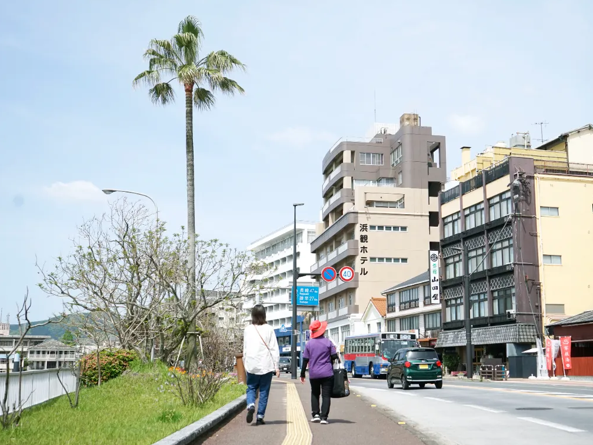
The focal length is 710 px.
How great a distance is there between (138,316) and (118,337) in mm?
961

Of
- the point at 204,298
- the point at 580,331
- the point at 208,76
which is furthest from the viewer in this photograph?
the point at 580,331

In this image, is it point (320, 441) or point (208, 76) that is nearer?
point (320, 441)

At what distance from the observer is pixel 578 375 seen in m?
41.2

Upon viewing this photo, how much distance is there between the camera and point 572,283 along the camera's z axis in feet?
160

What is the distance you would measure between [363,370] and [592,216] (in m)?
19.5

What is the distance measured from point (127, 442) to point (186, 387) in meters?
5.50

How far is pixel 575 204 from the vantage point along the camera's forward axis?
49.8 m

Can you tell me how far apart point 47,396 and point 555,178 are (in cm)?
4219

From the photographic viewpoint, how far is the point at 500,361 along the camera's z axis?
49074 millimetres

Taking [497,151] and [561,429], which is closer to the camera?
[561,429]

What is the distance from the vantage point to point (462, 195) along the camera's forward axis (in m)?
56.9

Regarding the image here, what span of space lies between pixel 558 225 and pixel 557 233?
58cm

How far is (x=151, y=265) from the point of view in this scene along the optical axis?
24716 mm

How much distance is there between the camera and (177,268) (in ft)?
82.7

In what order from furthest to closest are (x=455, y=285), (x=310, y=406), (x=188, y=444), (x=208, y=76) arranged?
(x=455, y=285), (x=208, y=76), (x=310, y=406), (x=188, y=444)

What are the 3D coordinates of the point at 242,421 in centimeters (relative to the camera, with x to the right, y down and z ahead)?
(-88, 326, 1175)

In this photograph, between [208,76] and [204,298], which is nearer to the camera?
[204,298]

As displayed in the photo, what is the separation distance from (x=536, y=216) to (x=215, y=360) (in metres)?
32.2

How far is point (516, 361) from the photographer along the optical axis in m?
47.3

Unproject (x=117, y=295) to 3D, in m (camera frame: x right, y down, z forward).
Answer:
(-6.08, 2.50, 24.48)

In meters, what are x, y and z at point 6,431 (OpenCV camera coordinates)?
(-3.76, 2.70, 9.35)

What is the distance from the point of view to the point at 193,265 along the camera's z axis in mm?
24480
